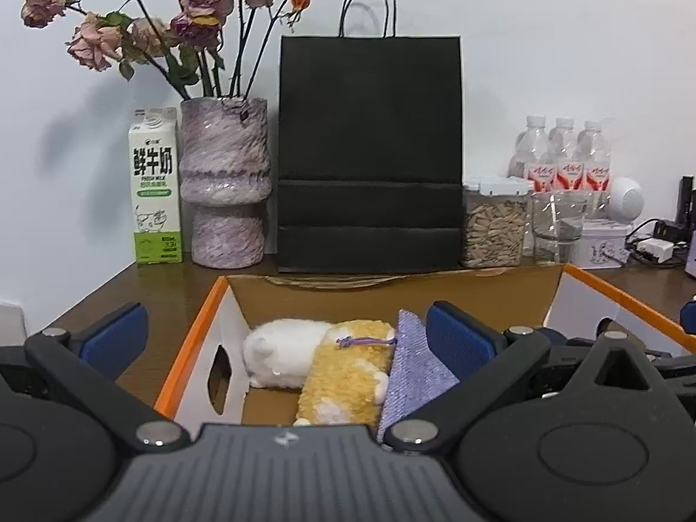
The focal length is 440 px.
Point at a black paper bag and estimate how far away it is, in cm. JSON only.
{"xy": [371, 157], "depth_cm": 57.0}
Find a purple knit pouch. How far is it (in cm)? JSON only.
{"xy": [415, 374], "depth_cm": 25.2}
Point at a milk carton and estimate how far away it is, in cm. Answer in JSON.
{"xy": [156, 186], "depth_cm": 61.8}
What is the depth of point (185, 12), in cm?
47.0
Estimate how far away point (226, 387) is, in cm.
26.3
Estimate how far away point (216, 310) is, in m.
0.307
